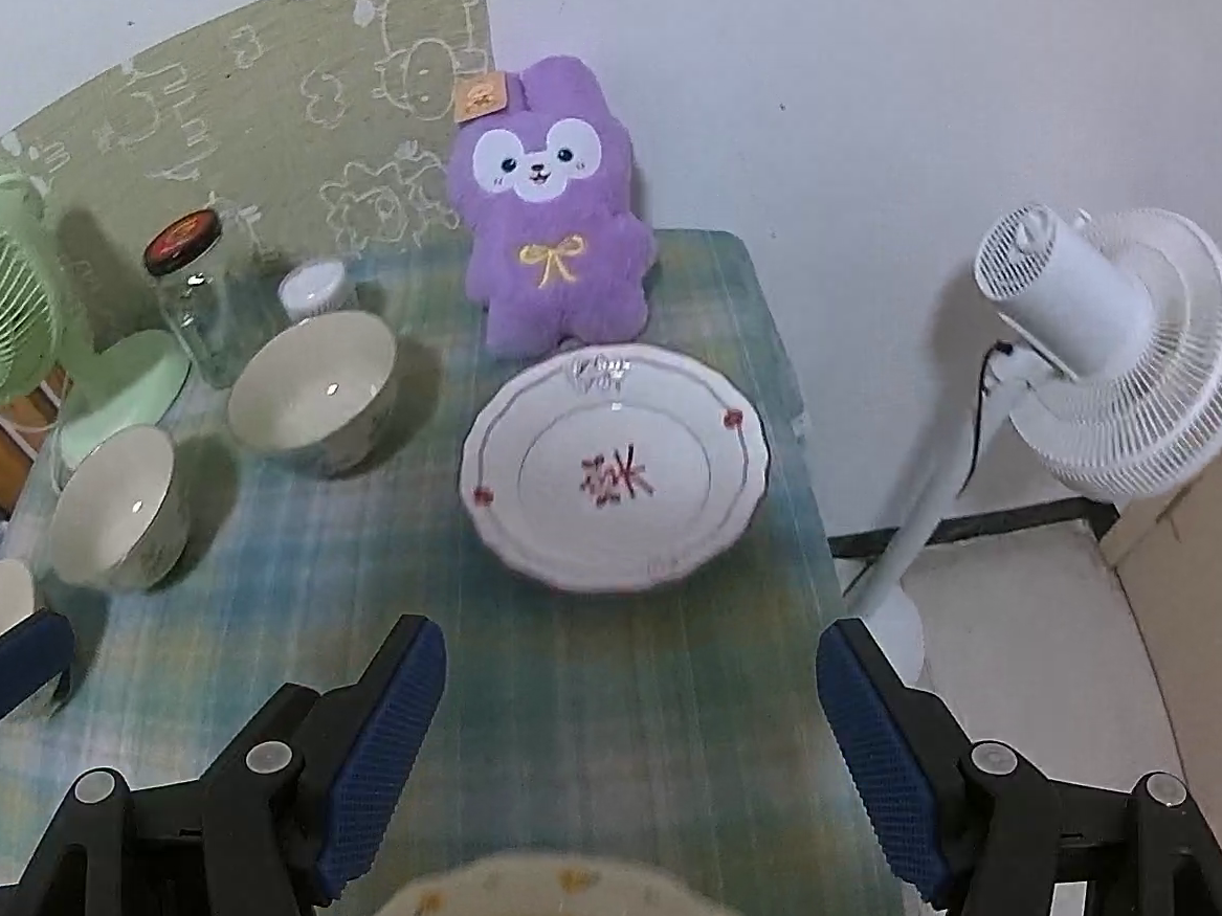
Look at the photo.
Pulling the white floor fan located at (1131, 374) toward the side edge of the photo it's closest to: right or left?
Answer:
right
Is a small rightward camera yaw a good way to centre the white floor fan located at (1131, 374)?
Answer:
yes
